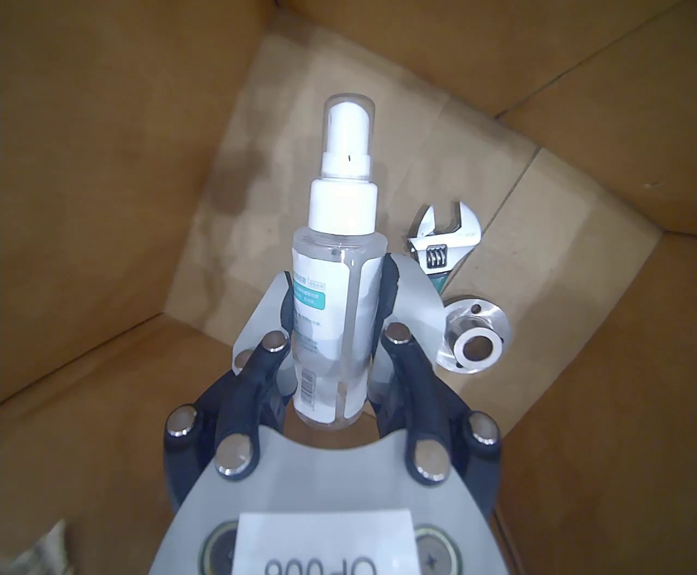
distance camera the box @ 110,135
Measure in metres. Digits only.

0.091

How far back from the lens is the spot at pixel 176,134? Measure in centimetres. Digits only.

12.1

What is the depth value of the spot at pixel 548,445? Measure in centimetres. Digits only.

16.5

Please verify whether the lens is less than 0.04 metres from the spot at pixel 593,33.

No.

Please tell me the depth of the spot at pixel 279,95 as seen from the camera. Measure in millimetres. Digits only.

150

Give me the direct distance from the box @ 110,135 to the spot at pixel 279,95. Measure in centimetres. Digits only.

9.4

